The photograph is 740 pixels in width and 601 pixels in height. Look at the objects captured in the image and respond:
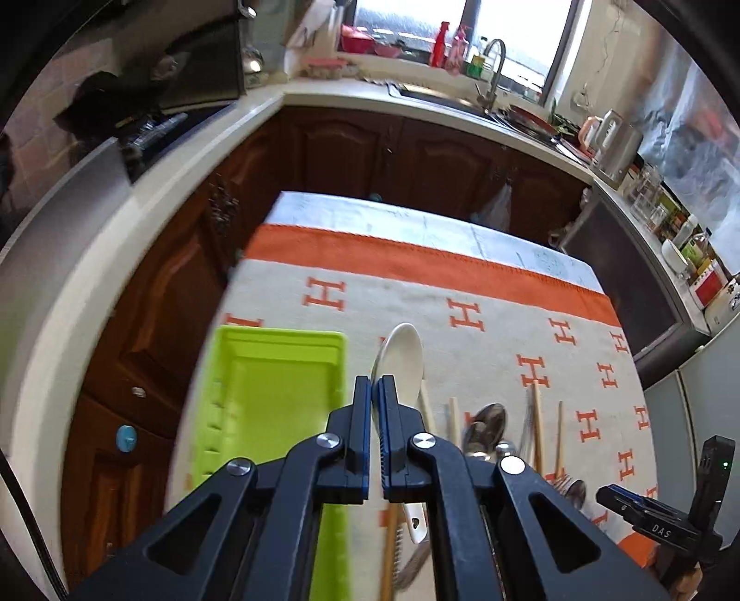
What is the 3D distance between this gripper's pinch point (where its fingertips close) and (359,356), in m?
0.16

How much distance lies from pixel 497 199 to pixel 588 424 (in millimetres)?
803

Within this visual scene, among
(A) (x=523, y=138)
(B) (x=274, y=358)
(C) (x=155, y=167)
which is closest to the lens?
(B) (x=274, y=358)

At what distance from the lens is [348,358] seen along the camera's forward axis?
287 mm

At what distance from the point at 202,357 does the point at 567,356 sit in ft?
1.53

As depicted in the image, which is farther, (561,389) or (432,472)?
(561,389)

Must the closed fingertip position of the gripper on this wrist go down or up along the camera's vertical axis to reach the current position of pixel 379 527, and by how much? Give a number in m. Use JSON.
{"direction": "down", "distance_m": 0.150}

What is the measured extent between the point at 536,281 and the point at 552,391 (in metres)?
0.20

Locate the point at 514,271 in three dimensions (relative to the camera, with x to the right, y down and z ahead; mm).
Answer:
(237, -68, 415)

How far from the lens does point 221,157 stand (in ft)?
1.28

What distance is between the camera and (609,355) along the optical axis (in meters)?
0.35

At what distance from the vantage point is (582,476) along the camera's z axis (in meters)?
0.23

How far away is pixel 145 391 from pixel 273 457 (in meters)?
0.24

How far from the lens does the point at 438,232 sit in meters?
0.45

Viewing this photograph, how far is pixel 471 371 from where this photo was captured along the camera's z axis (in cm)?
29.9

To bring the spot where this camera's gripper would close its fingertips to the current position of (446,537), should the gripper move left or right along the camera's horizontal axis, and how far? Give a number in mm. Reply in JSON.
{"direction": "right", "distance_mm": 17}

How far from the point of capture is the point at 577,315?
15.28 inches

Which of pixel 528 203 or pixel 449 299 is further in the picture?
pixel 528 203

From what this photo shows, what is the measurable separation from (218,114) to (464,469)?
0.70 meters

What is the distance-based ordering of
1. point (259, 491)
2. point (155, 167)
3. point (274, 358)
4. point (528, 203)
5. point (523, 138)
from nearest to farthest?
1. point (259, 491)
2. point (274, 358)
3. point (155, 167)
4. point (523, 138)
5. point (528, 203)

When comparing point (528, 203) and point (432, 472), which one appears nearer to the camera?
point (432, 472)

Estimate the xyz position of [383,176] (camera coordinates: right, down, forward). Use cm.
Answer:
(4.8, -43.3, 83.0)

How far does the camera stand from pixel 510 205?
88.0cm

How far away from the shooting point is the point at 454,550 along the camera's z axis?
40mm

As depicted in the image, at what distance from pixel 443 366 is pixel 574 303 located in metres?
0.31

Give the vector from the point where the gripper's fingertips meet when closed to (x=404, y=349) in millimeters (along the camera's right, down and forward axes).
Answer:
(20, -14, 25)

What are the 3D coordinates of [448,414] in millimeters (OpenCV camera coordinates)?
(82, 103, 267)
